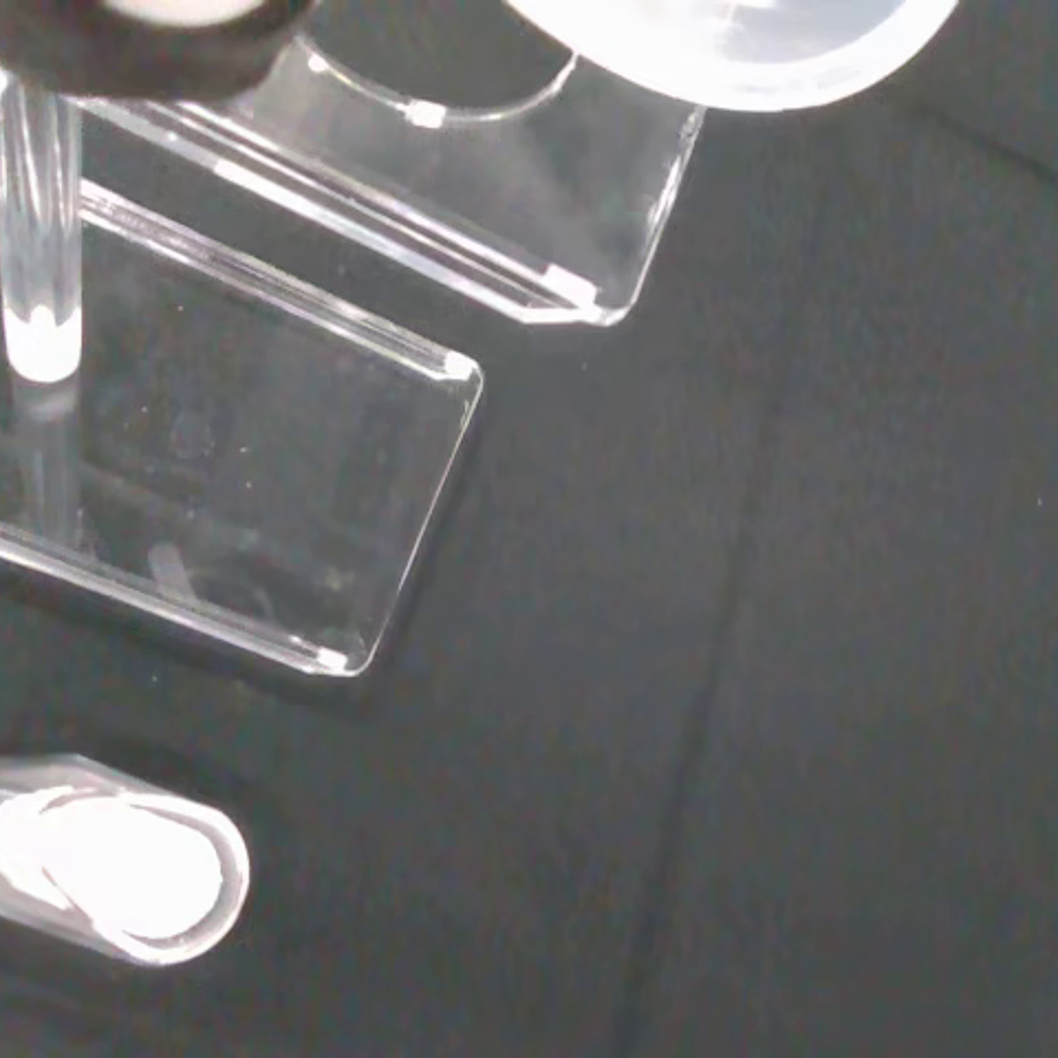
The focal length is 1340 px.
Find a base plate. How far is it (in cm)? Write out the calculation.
Position in the image: (232, 474)
Endpoints: (91, 590), (232, 253)
Apparent size = sqrt((232 - 91)**2 + (590 - 253)**2) = 365 px
True size ~ 9.8 cm
Distance from the camera = focal length * true size / apparent size = 1340 * 9.8 / 365 = 36.0 cm
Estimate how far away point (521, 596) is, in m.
0.365
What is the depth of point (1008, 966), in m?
0.393
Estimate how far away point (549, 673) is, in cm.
36.2
